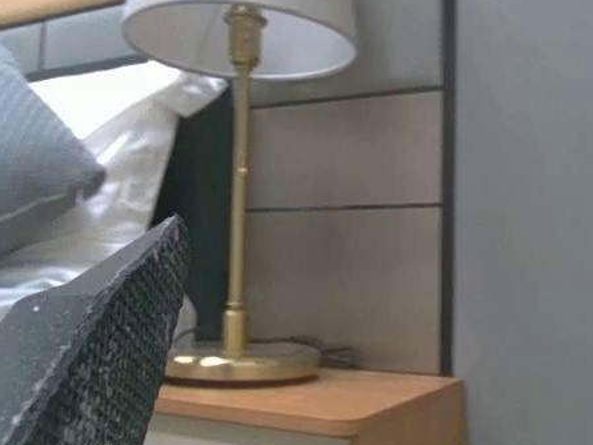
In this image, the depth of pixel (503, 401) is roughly 806 mm.
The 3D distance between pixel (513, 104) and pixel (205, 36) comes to 438 mm.
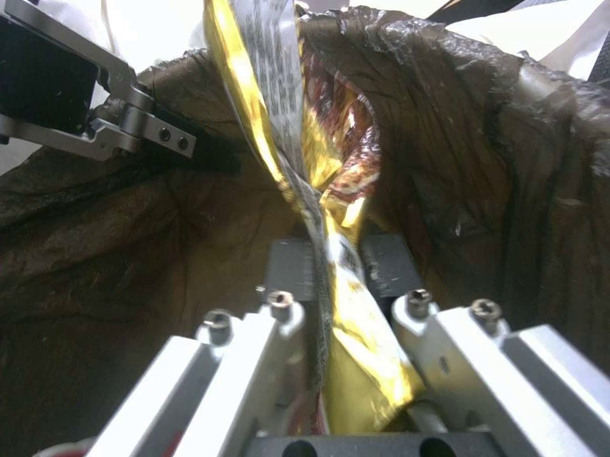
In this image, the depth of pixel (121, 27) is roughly 332 mm.
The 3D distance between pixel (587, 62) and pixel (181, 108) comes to 388 mm.
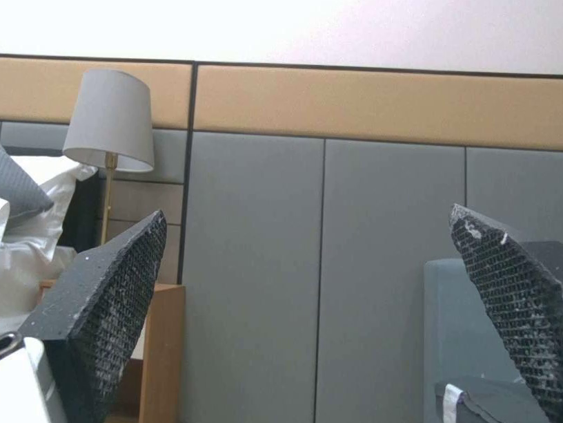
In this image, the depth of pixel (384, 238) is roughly 1272 mm.
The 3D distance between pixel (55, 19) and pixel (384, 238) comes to 1568 mm.
